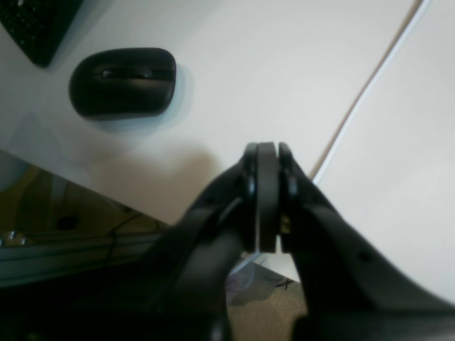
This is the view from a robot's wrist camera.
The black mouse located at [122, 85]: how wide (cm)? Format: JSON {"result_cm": 6.1}
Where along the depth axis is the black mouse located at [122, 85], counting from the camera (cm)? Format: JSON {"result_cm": 22.2}
